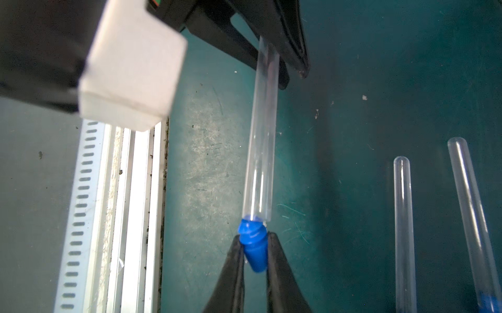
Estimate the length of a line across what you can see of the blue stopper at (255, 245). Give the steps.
Real size ≈ 1.1 cm
Edge pixels: (243, 245), (266, 245)
Size in the image = 266 − 243 = 23 px
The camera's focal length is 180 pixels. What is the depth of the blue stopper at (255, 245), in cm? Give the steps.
Depth = focal length × real size ÷ size in the image = 180 × 1.1 ÷ 23 = 8.6 cm
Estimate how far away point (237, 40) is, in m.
0.113
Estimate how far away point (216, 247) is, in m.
0.209
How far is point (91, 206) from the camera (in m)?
0.241
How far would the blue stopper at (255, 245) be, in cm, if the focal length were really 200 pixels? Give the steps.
Depth = focal length × real size ÷ size in the image = 200 × 1.1 ÷ 23 = 9.6 cm
